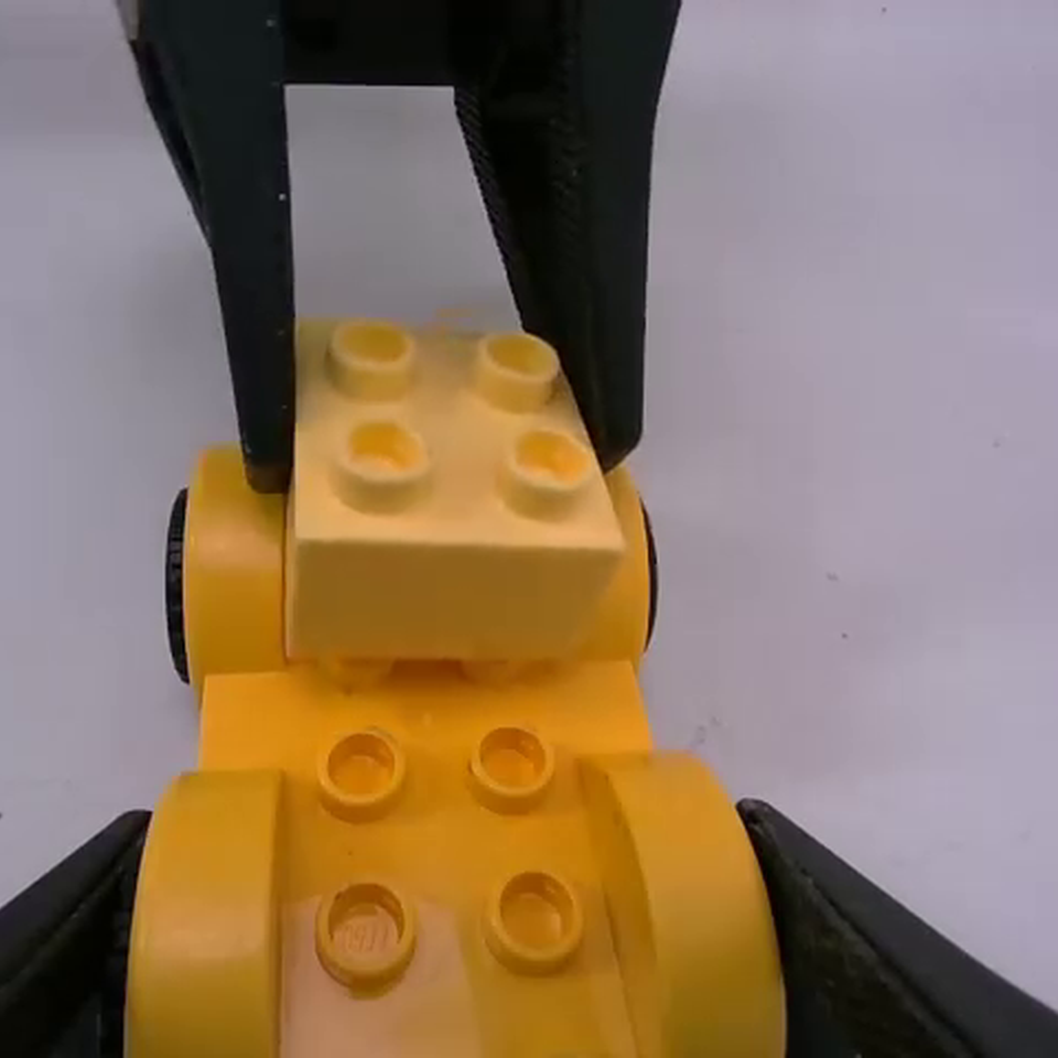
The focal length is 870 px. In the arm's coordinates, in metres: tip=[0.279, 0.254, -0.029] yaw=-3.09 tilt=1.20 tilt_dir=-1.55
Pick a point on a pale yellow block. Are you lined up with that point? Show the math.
Pale yellow block: pixel (448, 519)
Where the gripper would land if it went straight down: (445, 856)
Offset right in the picture ≈ -0.002 m
Offset up in the picture ≈ 0.020 m
Picture right, in the arm's axes = (cos(yaw), sin(yaw)) = (cos(-3.09), sin(-3.09)) = (-0.999, -0.052)
Picture up, in the arm's axes = (-sin(yaw), cos(yaw)) = (0.052, -0.999)
Move = offset right × picture right + offset up × picture up = -0.002 × (-0.999, -0.052) + 0.020 × (0.052, -0.999) = (0.003, -0.020) m
New position = tip + move = (0.279, 0.254) + (0.003, -0.020) = (0.282, 0.234) m
Length of the move = √(0.003² + (-0.020)²) = 0.02022 m
Lined up (within 0.02 m)? 0.02022 ≥ 0.02, so no
